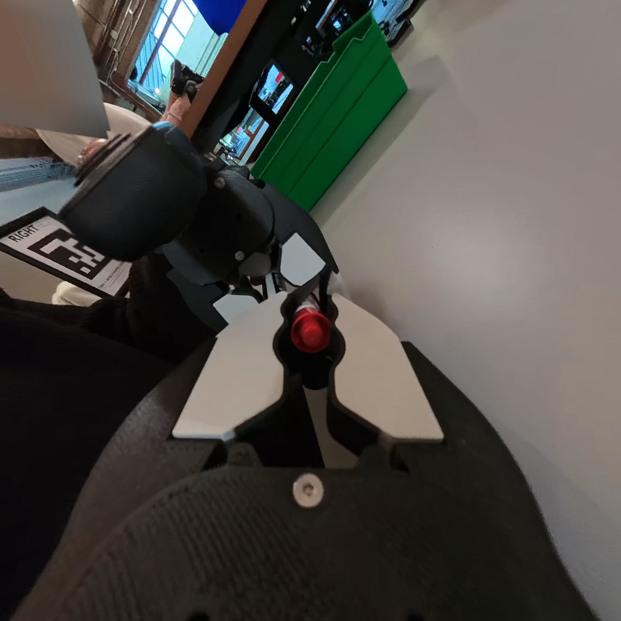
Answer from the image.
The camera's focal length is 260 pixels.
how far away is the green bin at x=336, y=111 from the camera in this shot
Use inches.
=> 14.9 inches from the camera.
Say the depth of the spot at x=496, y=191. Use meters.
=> Its depth is about 0.187 meters.
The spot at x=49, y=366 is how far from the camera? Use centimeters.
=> 24.3 centimeters or so.
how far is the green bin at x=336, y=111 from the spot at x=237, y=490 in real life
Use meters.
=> Approximately 0.464 meters.
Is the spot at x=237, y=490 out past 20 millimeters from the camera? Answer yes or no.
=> yes
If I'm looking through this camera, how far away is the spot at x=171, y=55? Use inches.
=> 178.9 inches, roughly.
